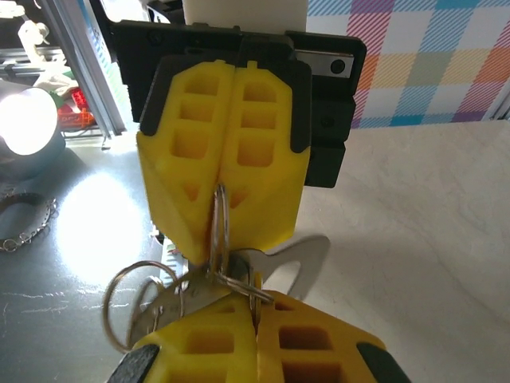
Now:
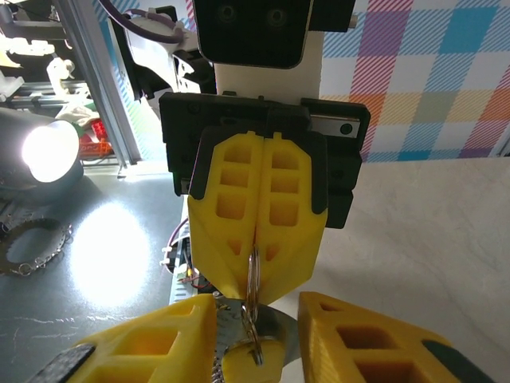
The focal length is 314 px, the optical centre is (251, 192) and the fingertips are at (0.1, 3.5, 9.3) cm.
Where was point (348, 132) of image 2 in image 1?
[340, 70]
